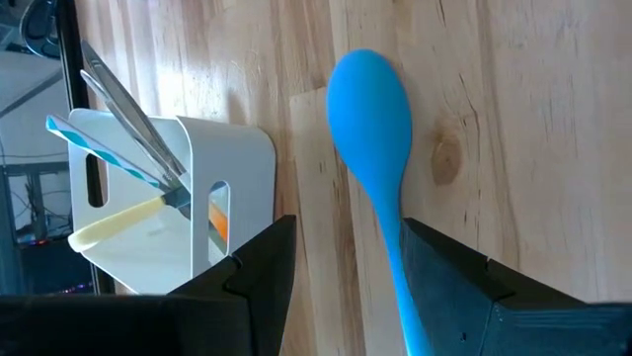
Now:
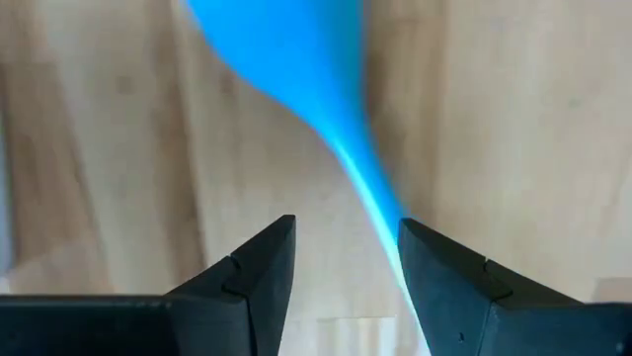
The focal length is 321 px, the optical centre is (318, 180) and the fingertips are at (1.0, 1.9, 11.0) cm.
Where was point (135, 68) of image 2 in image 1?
[325, 157]
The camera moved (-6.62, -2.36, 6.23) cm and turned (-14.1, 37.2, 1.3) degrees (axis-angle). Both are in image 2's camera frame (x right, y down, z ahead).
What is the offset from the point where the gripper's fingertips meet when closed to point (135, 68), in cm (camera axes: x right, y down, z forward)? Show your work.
Same point in image 1: (325, 157)
Lens distortion: small
Corrected for the turn = (325, 157) rotated by (14.1, -37.2, -1.3) degrees = (75, 58)
Parallax in x = 75 - 135 = -60 px
Pixels from centre = 75 - 318 = -243 px
Depth = (focal length * move right - pixels from centre * move ahead) / parallax = (321 * (-6.62) - (-243) * 6.23) / (-60) = (-2125.02 - (-1513.89)) / (-60) = -611.13 / (-60) = 10.2 cm
Right of the camera = (x - centre x) * depth / focal length = (135 - 318) * 10.2 / 321 = -5.8 cm
Down from the camera = (y - centre y) * depth / focal length = (68 - 180) * 10.2 / 321 = -3.6 cm
From the fingertips = (right, down, depth) - fingertips = (-5.8, -3.6, 10.2) - (1.0, 1.9, 11.0) = (-6.8, -5.5, -0.8) cm
Between the fingers? no
